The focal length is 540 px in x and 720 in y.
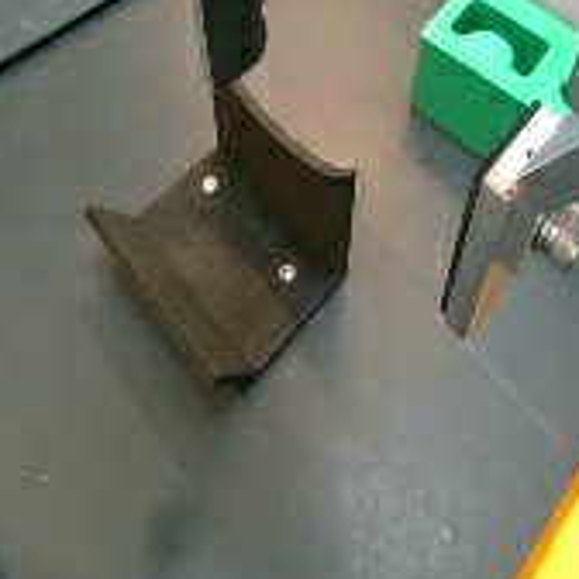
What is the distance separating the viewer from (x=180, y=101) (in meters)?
0.413

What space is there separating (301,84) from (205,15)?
276mm

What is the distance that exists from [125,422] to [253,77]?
0.740 feet

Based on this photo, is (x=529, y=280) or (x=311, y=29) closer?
(x=529, y=280)

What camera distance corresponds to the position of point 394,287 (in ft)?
1.113

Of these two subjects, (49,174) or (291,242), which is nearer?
(291,242)

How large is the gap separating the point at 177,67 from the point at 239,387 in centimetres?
22.0

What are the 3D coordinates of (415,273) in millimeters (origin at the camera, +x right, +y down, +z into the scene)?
(81, -8, 343)

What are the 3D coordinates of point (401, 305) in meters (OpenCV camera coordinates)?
(0.070, 0.007, 0.334)

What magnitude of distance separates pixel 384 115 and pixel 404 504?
8.71 inches

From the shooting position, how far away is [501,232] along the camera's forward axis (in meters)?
0.110

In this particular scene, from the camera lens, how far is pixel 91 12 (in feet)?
1.500

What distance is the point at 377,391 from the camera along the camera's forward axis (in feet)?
1.017

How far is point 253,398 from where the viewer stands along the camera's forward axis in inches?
12.20

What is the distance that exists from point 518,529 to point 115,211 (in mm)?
271

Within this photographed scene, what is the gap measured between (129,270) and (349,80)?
0.702 ft

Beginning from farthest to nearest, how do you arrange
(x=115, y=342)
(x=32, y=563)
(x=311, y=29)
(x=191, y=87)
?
(x=311, y=29) → (x=191, y=87) → (x=115, y=342) → (x=32, y=563)

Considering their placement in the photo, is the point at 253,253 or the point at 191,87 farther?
the point at 191,87

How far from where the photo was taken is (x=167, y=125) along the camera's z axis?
1.320ft

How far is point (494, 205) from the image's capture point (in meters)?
0.107

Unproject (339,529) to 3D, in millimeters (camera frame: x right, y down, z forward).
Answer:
(26, 93, 278)

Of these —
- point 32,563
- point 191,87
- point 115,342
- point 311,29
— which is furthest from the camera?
point 311,29

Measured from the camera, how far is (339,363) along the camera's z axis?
12.52 inches
